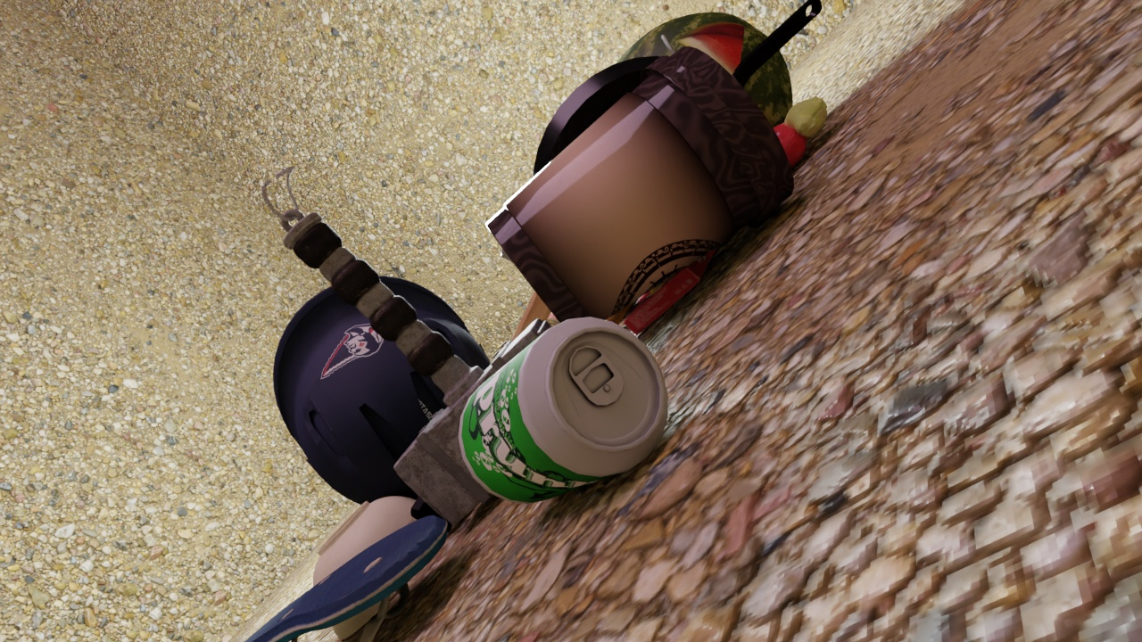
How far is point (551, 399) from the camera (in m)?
0.45
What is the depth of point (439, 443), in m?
0.81
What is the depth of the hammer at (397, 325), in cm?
70.2
